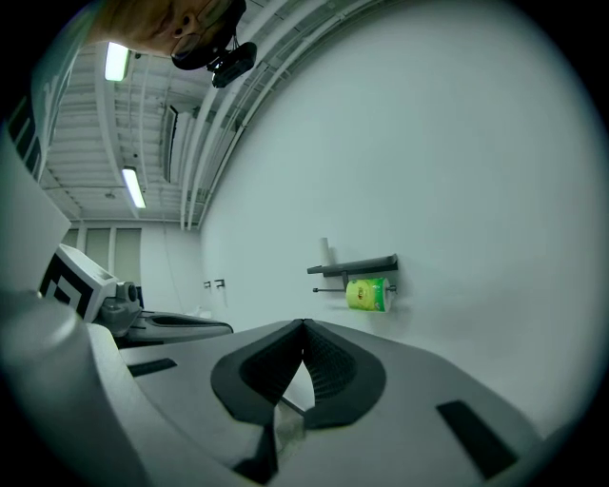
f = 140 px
> Give the 3D distance separating the spot at pixel (384,161) and the spot at pixel (244,117). Report lengths in millimetres. Roughly is fine.
around 1554 millimeters
> What's the z-distance of the spot at pixel (225,261) from the camera (millimetres)? Roughly is fine.
around 1538 millimeters
> Has the spot at pixel (399,220) got more than 600 millimeters of space between it and the camera? Write 1 for yes and 0 for no.
0
> Camera-to-spot at pixel (252,196) range (millimetres)? Roughly is fine.
around 1022 millimeters
> Looking at this photo, what's the depth of the spot at pixel (384,161) (millimetres)? Roughly is fine.
around 385 millimeters
> How far from the camera would you say the spot at pixel (397,186) is (millimetres)? Roughly is fine.
around 369 millimeters
> How far away from the viewer does the spot at pixel (365,288) sit (millimetres)? Roughly is fine.
around 348 millimeters
